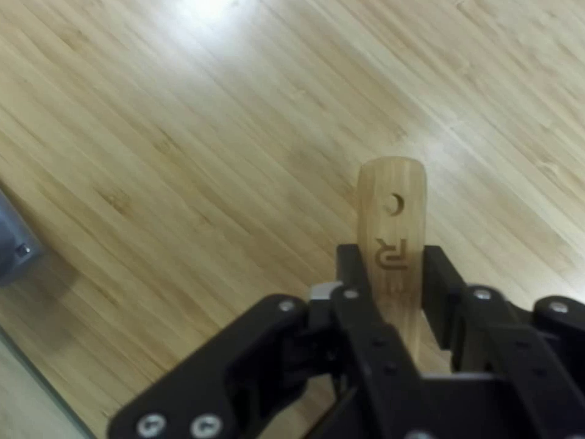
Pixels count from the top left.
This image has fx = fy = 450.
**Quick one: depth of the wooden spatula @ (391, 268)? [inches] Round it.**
6

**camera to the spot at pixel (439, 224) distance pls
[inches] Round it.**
8

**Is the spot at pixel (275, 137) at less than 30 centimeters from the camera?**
Yes.

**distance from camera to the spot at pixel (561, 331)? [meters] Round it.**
0.11

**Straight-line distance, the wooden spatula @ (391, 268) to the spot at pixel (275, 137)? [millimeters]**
78

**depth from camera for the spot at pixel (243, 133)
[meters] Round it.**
0.20

